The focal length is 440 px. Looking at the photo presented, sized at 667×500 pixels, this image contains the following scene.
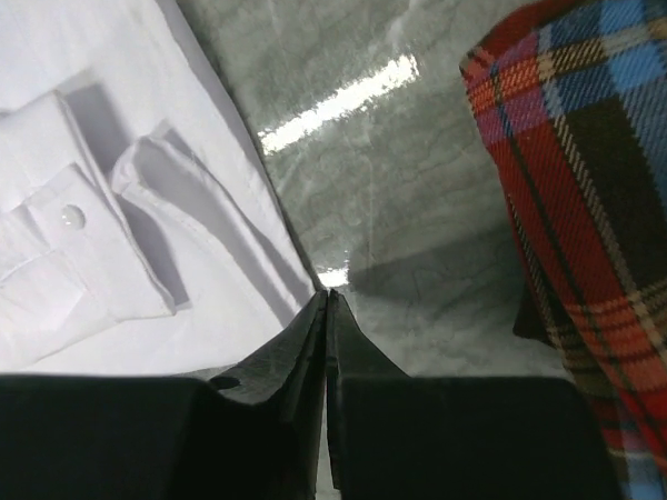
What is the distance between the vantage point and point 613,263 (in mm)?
84

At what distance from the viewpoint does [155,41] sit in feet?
0.501

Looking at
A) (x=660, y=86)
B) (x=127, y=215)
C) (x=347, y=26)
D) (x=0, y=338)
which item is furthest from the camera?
(x=0, y=338)

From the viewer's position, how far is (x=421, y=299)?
0.146 metres

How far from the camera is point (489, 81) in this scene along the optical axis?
0.087 meters

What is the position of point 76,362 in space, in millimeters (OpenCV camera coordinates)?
(-156, 69, 266)

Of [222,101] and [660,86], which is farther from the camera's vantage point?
[222,101]

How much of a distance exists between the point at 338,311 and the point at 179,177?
8.4 centimetres

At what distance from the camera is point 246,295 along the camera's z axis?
0.176 m

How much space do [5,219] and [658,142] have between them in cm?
26.5

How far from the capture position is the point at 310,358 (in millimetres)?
92

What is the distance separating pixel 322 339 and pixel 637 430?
0.267 ft

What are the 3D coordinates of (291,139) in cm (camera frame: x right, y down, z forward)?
(-1.4, -3.6, 14.4)

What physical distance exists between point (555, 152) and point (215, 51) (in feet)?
0.370

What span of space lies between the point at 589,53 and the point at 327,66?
74 millimetres

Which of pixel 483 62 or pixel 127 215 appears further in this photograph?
pixel 127 215

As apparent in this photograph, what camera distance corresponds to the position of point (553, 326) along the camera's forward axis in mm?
106

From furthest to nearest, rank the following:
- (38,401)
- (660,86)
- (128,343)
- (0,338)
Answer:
(0,338)
(128,343)
(660,86)
(38,401)

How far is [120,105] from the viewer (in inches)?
6.73

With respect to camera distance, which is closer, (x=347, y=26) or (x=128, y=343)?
(x=347, y=26)

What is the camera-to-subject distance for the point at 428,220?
0.134 m

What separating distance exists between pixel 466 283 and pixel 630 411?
5.4 cm

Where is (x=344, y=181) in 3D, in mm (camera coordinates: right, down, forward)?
(3, -22, 142)
